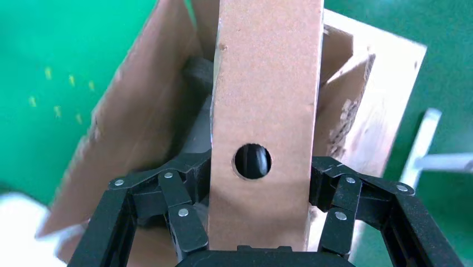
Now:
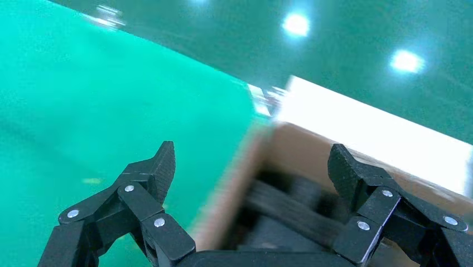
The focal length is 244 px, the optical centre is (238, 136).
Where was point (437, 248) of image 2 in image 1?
on the gripper
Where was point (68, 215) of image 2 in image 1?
on the gripper
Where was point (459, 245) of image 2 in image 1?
on the gripper
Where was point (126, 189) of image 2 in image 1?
on the gripper
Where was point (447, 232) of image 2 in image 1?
on the gripper
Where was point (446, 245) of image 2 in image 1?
on the gripper
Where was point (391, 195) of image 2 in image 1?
on the gripper
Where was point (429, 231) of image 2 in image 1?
on the gripper
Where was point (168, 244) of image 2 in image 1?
on the gripper
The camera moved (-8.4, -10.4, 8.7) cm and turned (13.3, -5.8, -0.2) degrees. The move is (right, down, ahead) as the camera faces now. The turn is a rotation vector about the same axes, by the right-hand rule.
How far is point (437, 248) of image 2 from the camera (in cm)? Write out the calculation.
Same point in image 1: it moves with the camera, so can't triangulate
Depth by eye ≈ 8.1 cm
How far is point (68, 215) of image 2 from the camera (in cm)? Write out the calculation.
Same point in image 1: it moves with the camera, so can't triangulate
Depth by eye ≈ 8.7 cm
